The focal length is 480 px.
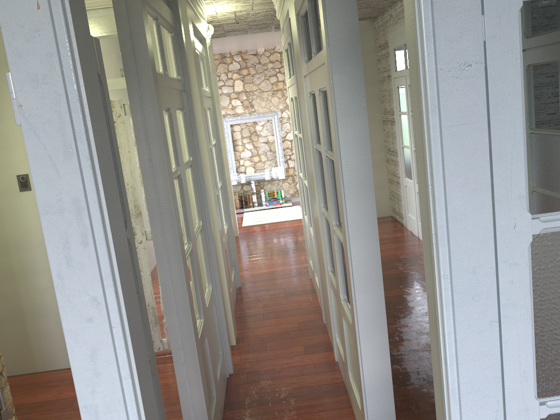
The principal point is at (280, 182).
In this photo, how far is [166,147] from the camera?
7.18 feet

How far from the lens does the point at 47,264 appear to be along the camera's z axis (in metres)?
3.86

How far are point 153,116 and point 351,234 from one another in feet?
3.40

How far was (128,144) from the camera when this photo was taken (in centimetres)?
378

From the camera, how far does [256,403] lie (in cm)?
320

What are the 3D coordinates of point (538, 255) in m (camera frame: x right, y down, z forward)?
(0.56, 0.16, 1.05)

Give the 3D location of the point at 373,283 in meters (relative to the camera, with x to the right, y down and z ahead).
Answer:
(0.44, 0.47, 2.28)

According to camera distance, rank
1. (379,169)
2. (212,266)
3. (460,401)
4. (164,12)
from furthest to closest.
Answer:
(379,169)
(212,266)
(164,12)
(460,401)

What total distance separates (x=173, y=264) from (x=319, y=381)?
170 centimetres

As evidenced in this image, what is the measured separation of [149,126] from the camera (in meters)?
2.12

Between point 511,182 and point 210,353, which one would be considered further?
point 210,353

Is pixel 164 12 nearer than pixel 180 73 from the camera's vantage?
Yes

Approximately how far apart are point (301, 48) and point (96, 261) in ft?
8.35

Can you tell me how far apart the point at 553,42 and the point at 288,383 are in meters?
2.98

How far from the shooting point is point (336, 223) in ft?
9.20

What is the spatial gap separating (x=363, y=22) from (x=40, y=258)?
5431 millimetres

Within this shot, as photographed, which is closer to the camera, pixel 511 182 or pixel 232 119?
pixel 511 182

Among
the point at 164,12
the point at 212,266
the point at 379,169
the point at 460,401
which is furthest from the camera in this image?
the point at 379,169

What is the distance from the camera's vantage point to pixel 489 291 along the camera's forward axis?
1029 millimetres

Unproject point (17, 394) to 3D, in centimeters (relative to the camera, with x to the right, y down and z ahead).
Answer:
(-200, 161, 369)

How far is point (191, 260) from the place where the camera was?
2.79 meters

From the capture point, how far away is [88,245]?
3.20 feet

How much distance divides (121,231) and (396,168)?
621 cm
